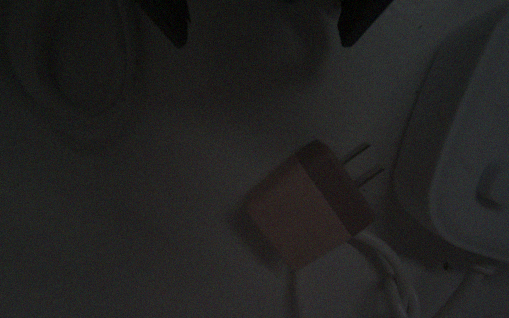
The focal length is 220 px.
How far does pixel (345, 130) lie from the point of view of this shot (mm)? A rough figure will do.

approximately 114 millimeters

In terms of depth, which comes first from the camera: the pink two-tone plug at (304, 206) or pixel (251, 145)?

the pink two-tone plug at (304, 206)

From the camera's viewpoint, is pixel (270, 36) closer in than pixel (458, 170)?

no

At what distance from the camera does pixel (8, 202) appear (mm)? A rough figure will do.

approximately 133 millimeters

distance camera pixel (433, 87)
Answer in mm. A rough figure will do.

approximately 97 millimeters

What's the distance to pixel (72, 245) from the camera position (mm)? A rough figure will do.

approximately 136 millimeters

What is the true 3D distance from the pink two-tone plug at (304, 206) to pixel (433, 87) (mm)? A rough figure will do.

approximately 76 millimeters

